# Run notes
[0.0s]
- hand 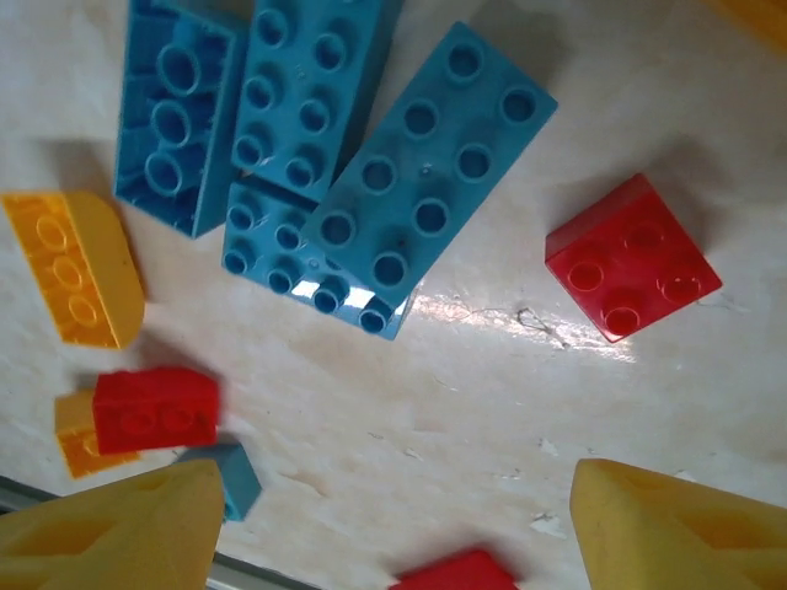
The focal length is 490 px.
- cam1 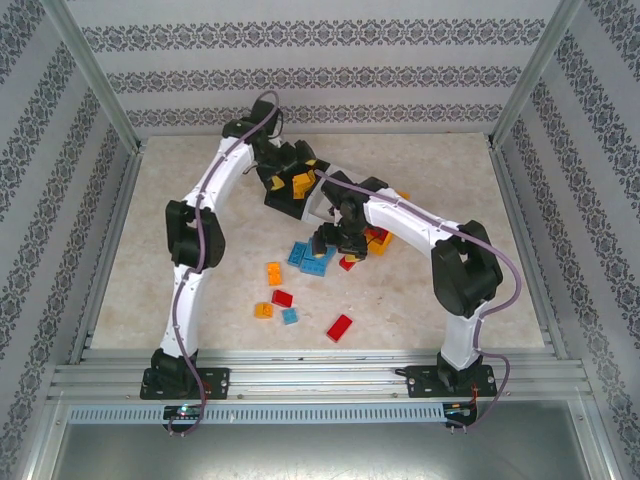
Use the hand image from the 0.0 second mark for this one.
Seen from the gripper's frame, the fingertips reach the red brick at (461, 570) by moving 3.0cm right, 13.0cm down and 7.2cm forward.
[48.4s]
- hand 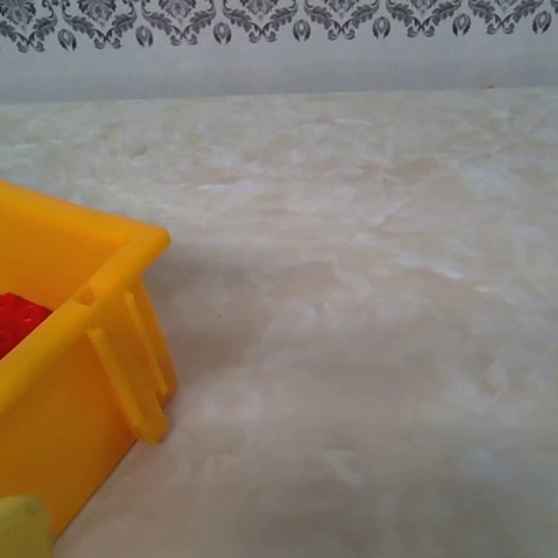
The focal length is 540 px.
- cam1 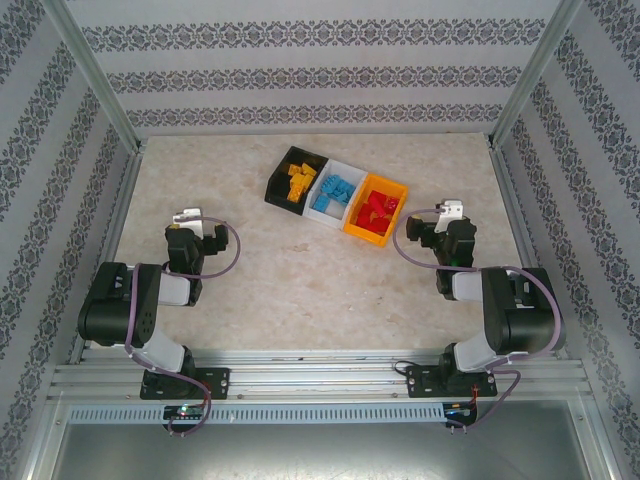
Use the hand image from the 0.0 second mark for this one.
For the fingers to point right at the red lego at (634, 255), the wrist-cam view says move up.
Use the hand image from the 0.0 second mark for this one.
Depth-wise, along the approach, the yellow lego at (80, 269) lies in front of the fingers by 9.9cm.
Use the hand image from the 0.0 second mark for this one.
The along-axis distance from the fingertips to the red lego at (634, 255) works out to 4.6cm.
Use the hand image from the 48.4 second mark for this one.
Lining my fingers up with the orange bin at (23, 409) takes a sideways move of 7.6cm left.
